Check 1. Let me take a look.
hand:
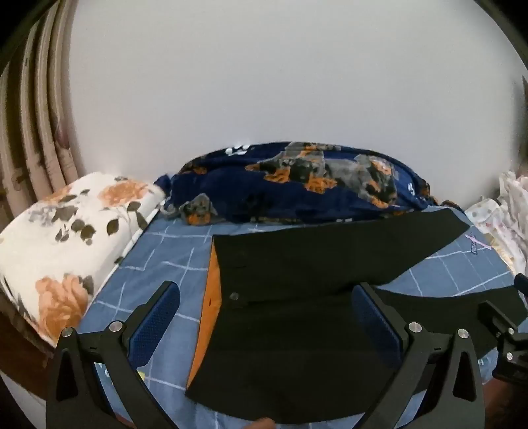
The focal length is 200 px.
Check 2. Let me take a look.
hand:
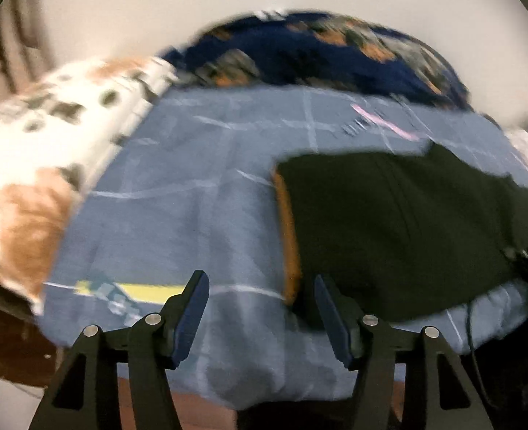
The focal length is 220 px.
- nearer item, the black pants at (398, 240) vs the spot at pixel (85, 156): The black pants at (398, 240).
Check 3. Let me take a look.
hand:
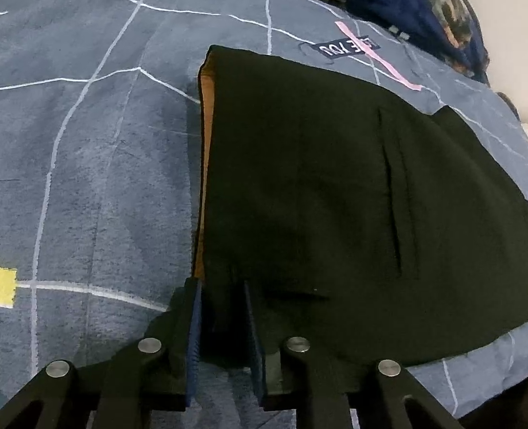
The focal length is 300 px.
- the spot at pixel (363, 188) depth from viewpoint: 16.0 cm.
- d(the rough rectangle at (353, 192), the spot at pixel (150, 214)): 10.3 cm.
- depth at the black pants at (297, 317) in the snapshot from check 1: 29.0 cm.
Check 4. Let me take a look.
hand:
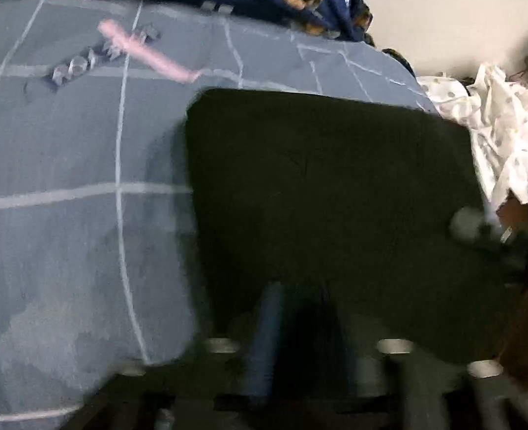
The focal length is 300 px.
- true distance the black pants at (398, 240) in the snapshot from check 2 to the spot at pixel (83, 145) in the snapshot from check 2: 42.9 cm.
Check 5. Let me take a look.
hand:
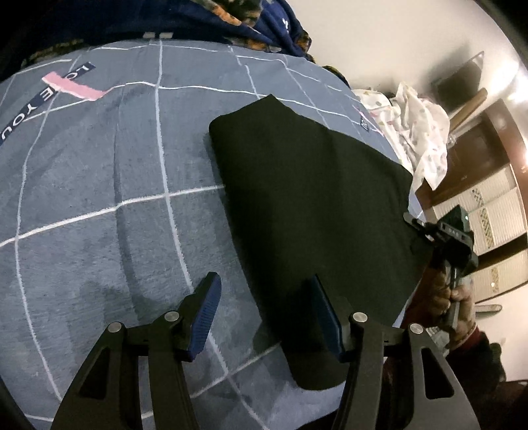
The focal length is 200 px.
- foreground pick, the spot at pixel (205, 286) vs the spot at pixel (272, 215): The spot at pixel (205, 286).
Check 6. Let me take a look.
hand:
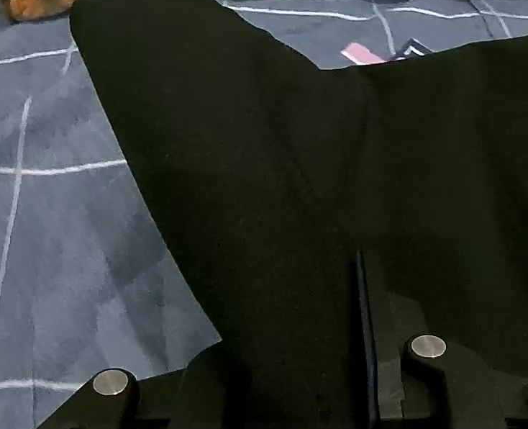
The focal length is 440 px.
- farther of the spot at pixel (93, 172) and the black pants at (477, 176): The spot at pixel (93, 172).
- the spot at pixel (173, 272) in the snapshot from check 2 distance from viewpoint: 19.0 cm.
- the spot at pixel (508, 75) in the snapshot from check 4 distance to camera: 102.7 cm.
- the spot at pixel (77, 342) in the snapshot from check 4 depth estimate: 13.4 cm.
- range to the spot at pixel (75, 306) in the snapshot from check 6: 19.9 cm.
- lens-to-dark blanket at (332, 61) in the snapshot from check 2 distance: 36.1 cm.
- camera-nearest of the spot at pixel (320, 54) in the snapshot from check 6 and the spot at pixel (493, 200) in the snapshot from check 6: The spot at pixel (493, 200) in the snapshot from check 6.
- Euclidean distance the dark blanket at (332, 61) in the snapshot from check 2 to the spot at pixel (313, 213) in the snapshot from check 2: 36.4 cm.
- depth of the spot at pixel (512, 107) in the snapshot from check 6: 17.0 cm.
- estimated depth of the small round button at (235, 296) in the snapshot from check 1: 32.9 cm.
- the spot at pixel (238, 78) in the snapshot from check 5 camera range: 21.6 cm.
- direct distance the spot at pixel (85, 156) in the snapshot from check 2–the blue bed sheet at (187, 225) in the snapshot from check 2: 22.4 cm.
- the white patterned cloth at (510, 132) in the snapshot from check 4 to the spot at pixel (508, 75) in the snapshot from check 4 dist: 54.4 cm.
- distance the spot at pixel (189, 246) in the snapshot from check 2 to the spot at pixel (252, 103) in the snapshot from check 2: 28.0 cm.
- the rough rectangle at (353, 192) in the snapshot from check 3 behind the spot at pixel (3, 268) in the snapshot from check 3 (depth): 6.3 cm.
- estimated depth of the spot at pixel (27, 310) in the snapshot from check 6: 19.6 cm.
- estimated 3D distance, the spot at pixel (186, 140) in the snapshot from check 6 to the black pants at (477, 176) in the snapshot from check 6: 11.2 cm.
